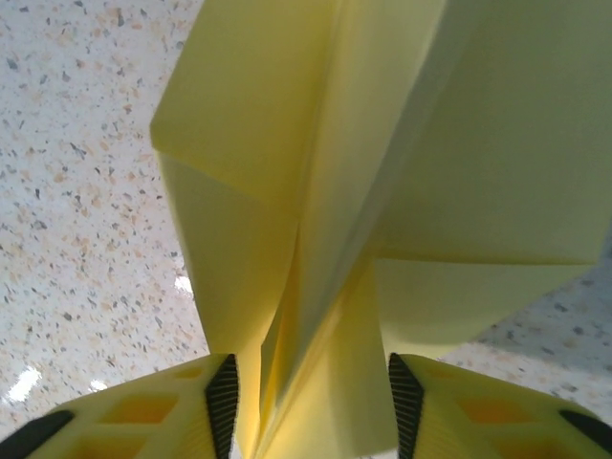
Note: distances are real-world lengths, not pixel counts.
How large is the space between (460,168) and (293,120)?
46 mm

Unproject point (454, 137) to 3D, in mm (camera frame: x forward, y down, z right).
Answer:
(91, -23, 36)

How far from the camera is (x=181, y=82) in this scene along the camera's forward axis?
0.347ft

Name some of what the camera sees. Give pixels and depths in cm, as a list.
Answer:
- paper [382,172]: 9.5 cm

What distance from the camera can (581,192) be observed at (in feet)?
0.286

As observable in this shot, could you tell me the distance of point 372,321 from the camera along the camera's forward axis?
107 mm

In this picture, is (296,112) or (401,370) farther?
(296,112)

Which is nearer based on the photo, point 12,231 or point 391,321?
point 391,321

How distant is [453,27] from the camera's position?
8.3 centimetres

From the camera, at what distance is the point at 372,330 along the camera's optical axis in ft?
0.351

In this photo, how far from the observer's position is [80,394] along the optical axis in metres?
0.155

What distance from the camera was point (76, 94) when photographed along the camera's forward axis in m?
0.117

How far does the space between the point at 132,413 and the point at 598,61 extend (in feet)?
0.389

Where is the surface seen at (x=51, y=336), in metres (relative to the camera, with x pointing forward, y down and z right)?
(0.150, 0.042, -0.104)

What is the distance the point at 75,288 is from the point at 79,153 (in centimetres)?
5.1

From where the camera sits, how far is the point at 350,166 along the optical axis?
0.096 metres

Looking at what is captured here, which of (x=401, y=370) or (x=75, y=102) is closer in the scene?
(x=401, y=370)
